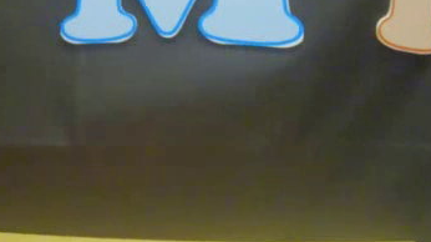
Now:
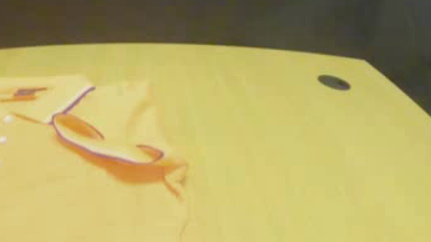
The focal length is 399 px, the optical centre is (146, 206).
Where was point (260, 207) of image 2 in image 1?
out of view
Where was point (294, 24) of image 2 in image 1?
[351, 212]
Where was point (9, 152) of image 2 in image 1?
out of view
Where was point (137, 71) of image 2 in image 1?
out of view
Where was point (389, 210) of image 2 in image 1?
out of view
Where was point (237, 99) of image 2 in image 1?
out of view
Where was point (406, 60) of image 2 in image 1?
out of view
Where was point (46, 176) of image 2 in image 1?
out of view
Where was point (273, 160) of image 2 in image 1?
out of view
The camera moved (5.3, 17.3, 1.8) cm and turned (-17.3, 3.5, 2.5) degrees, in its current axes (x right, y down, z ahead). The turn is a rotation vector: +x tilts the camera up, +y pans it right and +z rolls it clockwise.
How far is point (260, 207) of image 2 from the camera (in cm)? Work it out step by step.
Same point in image 1: out of view, so can't triangulate
Depth ≈ 32.7 cm
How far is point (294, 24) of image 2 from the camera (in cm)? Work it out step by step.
Same point in image 1: (351, 212)
Lens distortion: too large to triangulate
Depth ≈ 61.3 cm
